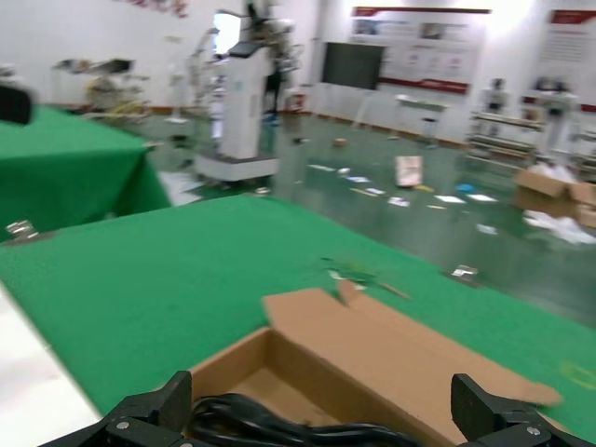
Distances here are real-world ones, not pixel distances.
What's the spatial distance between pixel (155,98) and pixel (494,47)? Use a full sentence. distance from pixel (155,98) to pixel (494,47) is roughly 18.8 ft
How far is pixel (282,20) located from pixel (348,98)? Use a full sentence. Going straight from pixel (282,20) to pixel (348,98) covers 14.9 ft.
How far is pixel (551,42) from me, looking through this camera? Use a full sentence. The scene depth at pixel (551,42) is 18.2 ft.
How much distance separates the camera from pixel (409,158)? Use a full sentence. The distance from the camera to pixel (409,158) is 13.4 ft.
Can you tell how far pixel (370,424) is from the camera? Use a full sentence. The distance from the camera to pixel (370,424) comes out to 1.1 ft.
